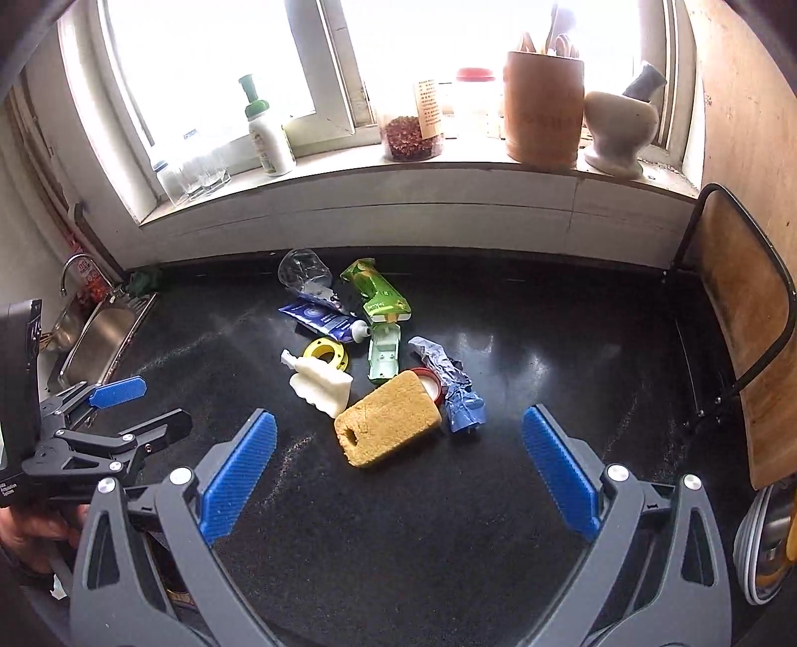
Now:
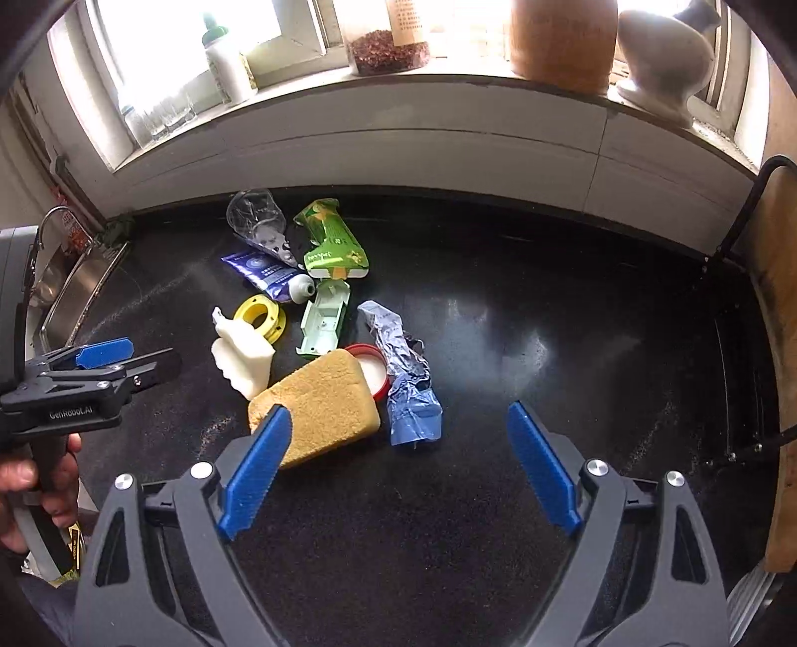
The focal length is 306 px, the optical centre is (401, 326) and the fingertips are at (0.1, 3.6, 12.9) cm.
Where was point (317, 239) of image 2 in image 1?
[366, 292]
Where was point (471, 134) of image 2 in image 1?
[479, 205]
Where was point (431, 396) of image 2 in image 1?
[475, 395]
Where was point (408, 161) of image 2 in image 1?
[431, 227]
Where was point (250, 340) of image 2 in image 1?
[332, 371]
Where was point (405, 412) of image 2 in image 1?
[461, 407]
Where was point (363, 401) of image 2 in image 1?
[432, 402]
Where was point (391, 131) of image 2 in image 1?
[419, 205]
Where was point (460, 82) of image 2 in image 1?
[471, 168]
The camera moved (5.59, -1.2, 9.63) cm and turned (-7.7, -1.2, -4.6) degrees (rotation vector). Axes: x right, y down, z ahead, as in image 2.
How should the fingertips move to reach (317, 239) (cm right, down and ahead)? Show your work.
Same point in image 1: (366, 292)
Lens distortion: too large to triangulate
Depth: about 31.8 cm
Right of the camera: about -9.2 cm
Down from the camera: about -9.5 cm
From the fingertips = (right, down, depth) - fingertips = (-9.2, -9.5, 31.8) - (0.1, 3.6, 12.9) = (-9.3, -13.1, 18.9) cm
If I closed now, would that point be between the fingertips? no
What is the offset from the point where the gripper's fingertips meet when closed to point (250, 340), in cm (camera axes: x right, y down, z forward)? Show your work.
Same point in image 1: (332, 371)
Lens distortion: too large to triangulate
Depth: about 23.7 cm
Right of the camera: about -12.8 cm
Down from the camera: about 1.2 cm
From the fingertips = (right, down, depth) - fingertips = (-12.8, 1.2, 23.7) - (0.1, 3.6, 12.9) = (-12.9, -2.4, 10.8) cm
If I closed now, would that point be between the fingertips? no
